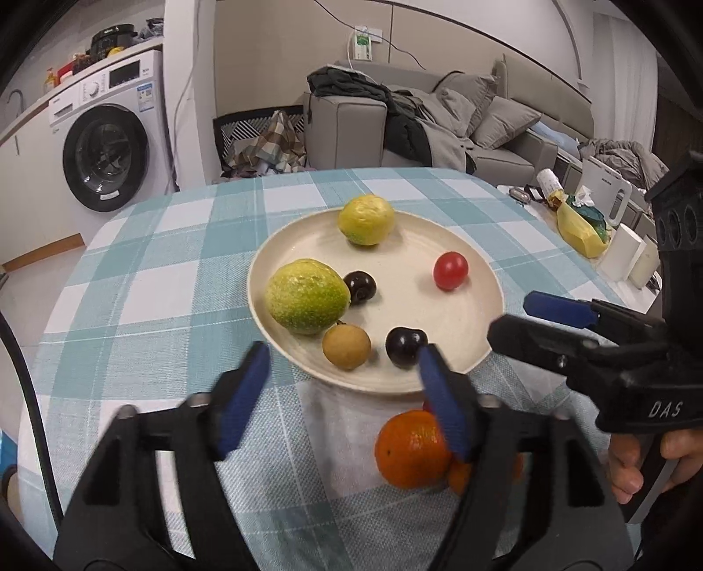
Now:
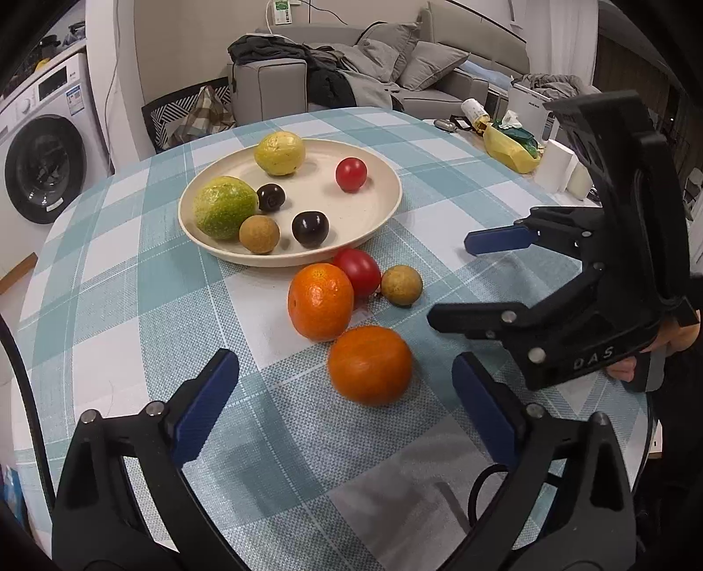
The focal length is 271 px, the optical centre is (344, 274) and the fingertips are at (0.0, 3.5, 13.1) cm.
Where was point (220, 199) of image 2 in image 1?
[307, 295]
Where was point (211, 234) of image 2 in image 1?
[287, 327]
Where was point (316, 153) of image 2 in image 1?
[408, 231]
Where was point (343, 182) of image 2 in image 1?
[441, 280]
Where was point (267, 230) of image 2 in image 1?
[359, 347]
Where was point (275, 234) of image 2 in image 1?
[366, 350]
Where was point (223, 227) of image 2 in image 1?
[305, 327]
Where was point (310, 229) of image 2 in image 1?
[407, 348]
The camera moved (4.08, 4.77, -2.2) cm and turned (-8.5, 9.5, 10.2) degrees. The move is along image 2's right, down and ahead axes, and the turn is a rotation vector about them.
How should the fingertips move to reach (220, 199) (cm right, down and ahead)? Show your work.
Match in image 1: (307, 295)
Lens distortion: too large to triangulate
Estimated depth ≈ 16.9 cm
Right of the camera ≈ -8.6 cm
Down from the camera ≈ -5.3 cm
Offset = (right, down, depth) - fingertips = (-8.6, -5.3, 16.9) - (0.0, 3.5, 13.1) = (-8.6, -8.8, 3.8) cm
Between the fingers? no
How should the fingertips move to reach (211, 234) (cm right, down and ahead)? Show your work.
Match in image 1: (287, 327)
Lens distortion: too large to triangulate
Estimated depth ≈ 18.3 cm
Right of the camera ≈ -9.9 cm
Down from the camera ≈ -3.0 cm
Offset = (right, down, depth) - fingertips = (-9.9, -3.0, 18.3) - (0.0, 3.5, 13.1) = (-9.9, -6.5, 5.2) cm
Between the fingers? no
